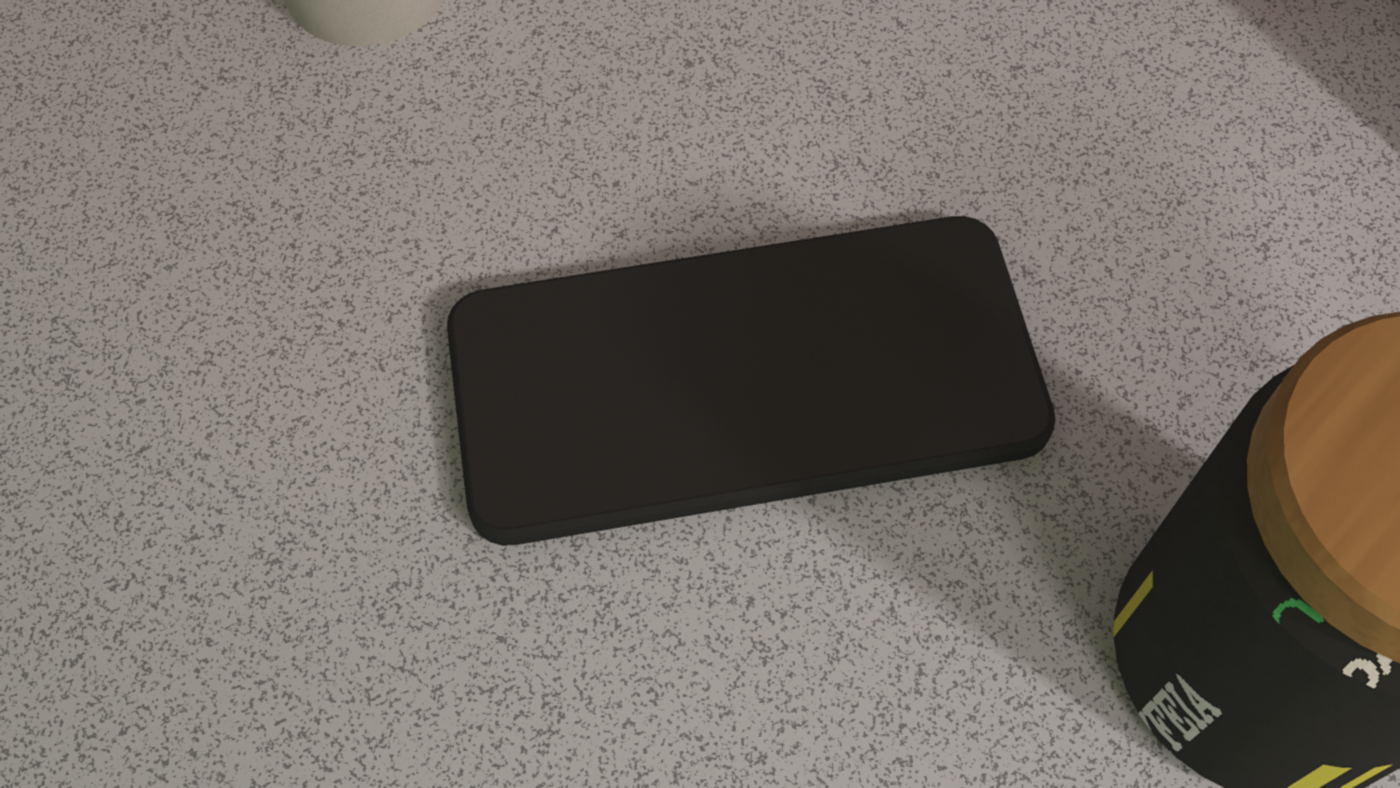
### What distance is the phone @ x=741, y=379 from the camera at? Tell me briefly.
I'd estimate 36.1 centimetres.

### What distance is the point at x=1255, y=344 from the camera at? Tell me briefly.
I'd estimate 37.3 centimetres.

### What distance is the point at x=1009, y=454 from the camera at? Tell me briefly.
I'd estimate 35.2 centimetres.

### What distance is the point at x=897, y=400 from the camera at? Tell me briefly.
I'd estimate 35.7 centimetres.

